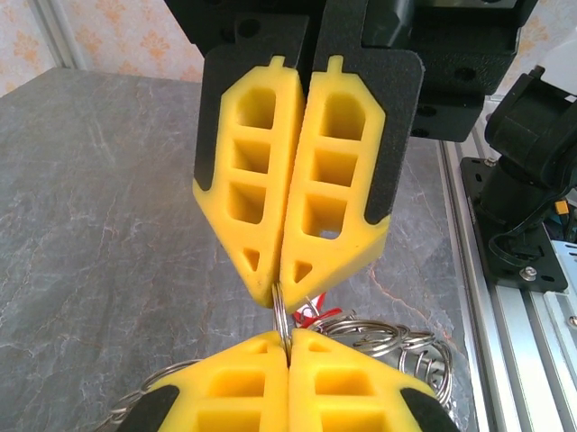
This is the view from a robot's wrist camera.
Of point (567, 181) and point (148, 112), the more distant from the viewpoint is point (148, 112).
Checking point (441, 121) against point (472, 341), the farther from the camera turns out to be point (472, 341).
The distance separating point (187, 212) and point (472, 341) is roughly 12.0 in.
Relative to the camera, point (76, 261) sits at a depth of 13.6 in.
Given point (187, 212) and point (105, 124), the farther one from the lens is point (105, 124).
The Euclidean distance from point (441, 121) to point (567, 181) measures 9.8 in.
Measured point to point, point (76, 261) and point (105, 124) are 10.5 in apart.
